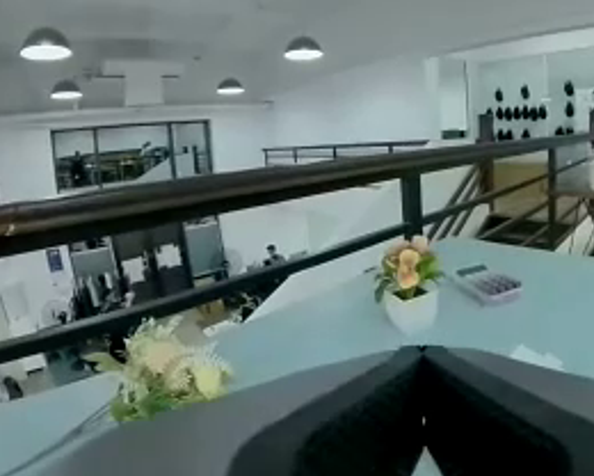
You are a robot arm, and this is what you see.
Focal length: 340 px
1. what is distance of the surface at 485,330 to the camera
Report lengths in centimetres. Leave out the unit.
48.3
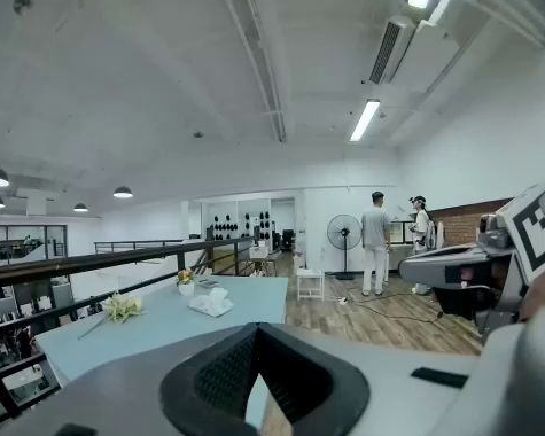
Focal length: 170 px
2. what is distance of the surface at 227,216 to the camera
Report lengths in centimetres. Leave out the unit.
597.1
